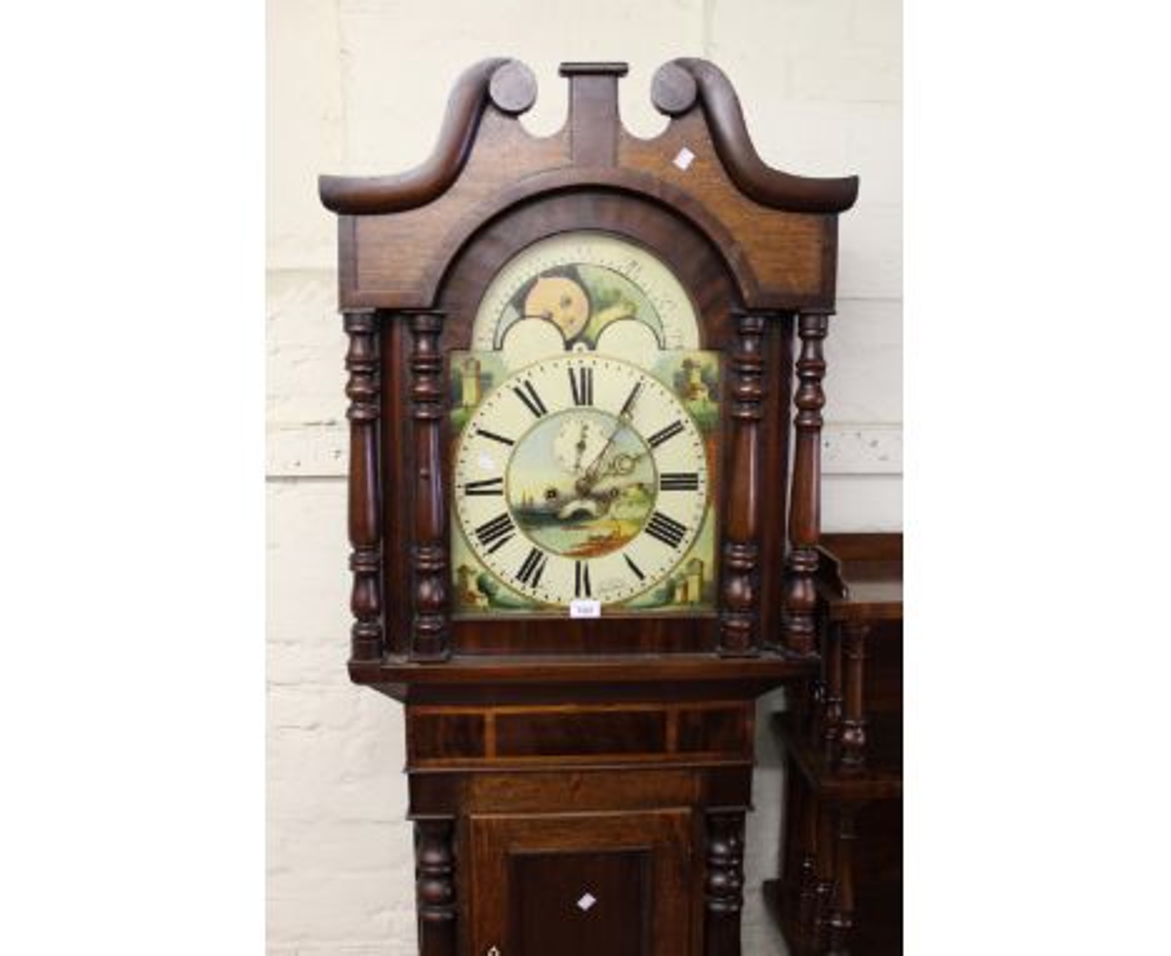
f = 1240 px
How long is the clock hand at (614, 434) (meters)?
0.15
Can you estimate how wide the painted clock dial at (584, 436) actually is (meters)?
0.34
The painted clock dial at (584, 436): how long (meters)?
0.48
Please tell me how long the turned wooden column at (364, 484) is. (in meters)
0.45
Find the distance between the clock hand at (614, 434) and the turned wooden column at (364, 484). (in meters)
0.33
